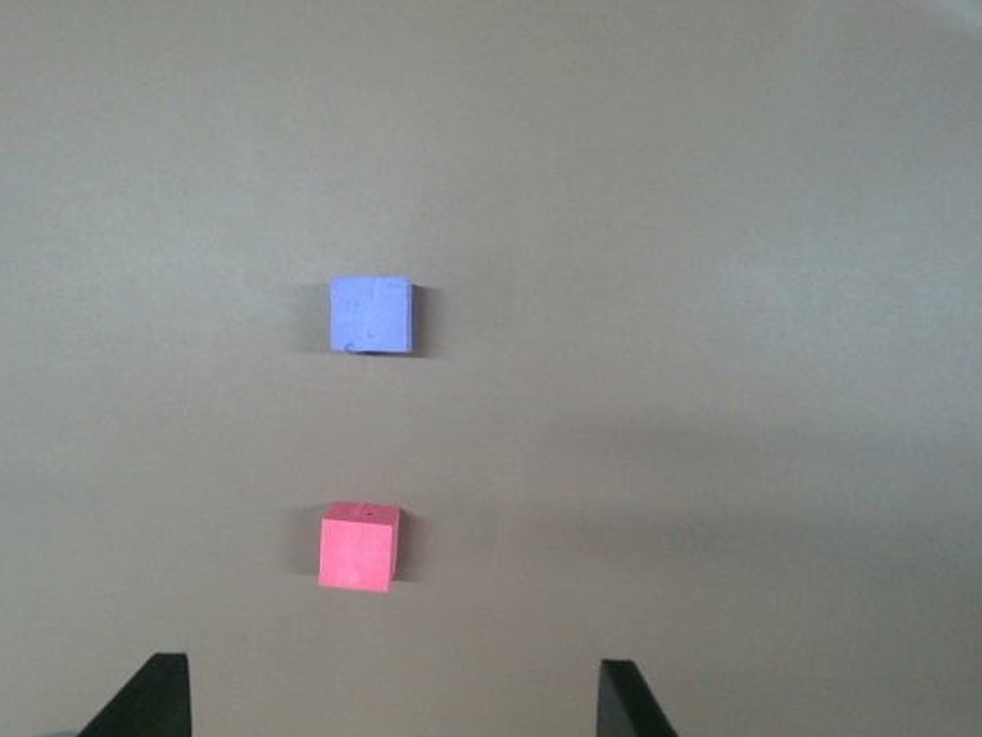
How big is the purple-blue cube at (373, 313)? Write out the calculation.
Physical span ≈ 6.4 cm
Edge pixels: (331, 313), (412, 313)
Span in pixels = 412 − 331 = 81 px
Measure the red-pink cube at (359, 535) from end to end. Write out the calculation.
Physical span ≈ 7.5 cm
Edge pixels: (354, 589), (363, 503)
Span in pixels = √((363 − 354)² + (589 − 503)²) = 86 px
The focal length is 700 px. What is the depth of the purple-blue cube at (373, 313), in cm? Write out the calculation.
Depth = focal length × physical span ÷ span in pixels = 700 × 6.4 ÷ 81 = 55.3 cm
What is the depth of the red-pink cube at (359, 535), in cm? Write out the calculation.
Depth = focal length × physical span ÷ span in pixels = 700 × 7.5 ÷ 86 = 61.0 cm
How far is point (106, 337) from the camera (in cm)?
62.4
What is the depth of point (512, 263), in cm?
60.1
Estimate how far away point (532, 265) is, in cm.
60.0
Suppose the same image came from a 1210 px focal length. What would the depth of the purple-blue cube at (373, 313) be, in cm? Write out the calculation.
Depth = focal length × physical span ÷ span in pixels = 1210 × 6.4 ÷ 81 = 95.6 cm
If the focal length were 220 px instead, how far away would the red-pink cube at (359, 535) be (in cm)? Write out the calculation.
Depth = focal length × physical span ÷ span in pixels = 220 × 7.5 ÷ 86 = 19.2 cm
